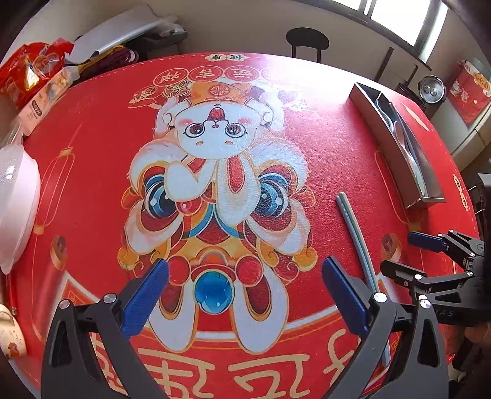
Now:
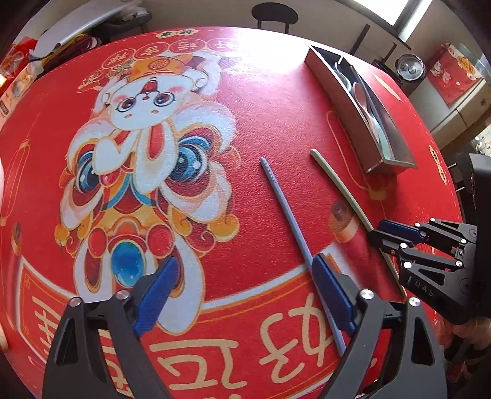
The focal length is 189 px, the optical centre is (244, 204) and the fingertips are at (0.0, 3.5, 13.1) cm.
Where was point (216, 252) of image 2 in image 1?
[299, 280]
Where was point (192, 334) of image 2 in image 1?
[273, 351]
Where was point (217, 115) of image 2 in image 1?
[290, 153]
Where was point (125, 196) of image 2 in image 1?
[209, 226]
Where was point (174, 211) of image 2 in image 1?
[262, 244]
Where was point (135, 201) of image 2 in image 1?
[221, 232]
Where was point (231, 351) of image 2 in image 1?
[303, 364]
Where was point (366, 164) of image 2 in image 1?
[406, 200]
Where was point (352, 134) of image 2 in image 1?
[395, 172]
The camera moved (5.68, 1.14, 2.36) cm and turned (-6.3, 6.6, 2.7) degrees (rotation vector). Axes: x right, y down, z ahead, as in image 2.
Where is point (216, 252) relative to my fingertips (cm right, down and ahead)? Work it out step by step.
In image 1: (299, 280)
Lens distortion: too large to triangulate
Depth ≈ 14.7 cm
Right of the camera = (x − centre x) × depth ÷ focal length = (216 − 244) × 14.7 ÷ 189 = -2.2 cm
Down from the camera = (y − centre y) × depth ÷ focal length = (252 − 204) × 14.7 ÷ 189 = 3.7 cm
From the fingertips = (right, down, depth) − fingertips = (-2.2, 3.7, 14.7) − (0.0, 3.5, 13.1) = (-2.2, 0.2, 1.6) cm
Between the fingers? no
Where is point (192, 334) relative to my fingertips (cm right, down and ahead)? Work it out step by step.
In image 1: (273, 351)
Lens distortion: too large to triangulate
Depth ≈ 12.1 cm
Right of the camera ≈ -4.1 cm
Down from the camera ≈ 10.3 cm
From the fingertips = (right, down, depth) − fingertips = (-4.1, 10.3, 12.1) − (0.0, 3.5, 13.1) = (-4.1, 6.8, -1.0) cm
Between the fingers? no
